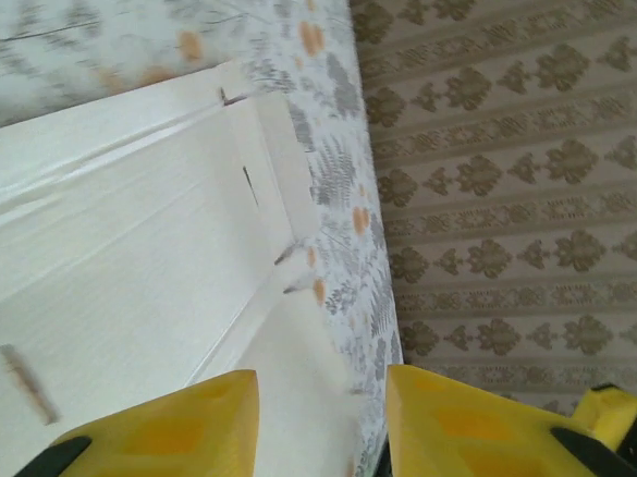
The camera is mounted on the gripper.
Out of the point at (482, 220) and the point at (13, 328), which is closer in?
point at (13, 328)

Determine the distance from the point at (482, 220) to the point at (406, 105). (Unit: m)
0.232

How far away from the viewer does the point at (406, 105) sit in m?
0.717

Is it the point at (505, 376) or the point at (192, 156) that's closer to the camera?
point at (192, 156)

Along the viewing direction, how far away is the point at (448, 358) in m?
0.772

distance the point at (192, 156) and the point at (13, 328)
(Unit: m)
0.145

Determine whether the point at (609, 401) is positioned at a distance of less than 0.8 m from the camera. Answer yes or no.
yes

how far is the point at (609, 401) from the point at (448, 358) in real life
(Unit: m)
0.464

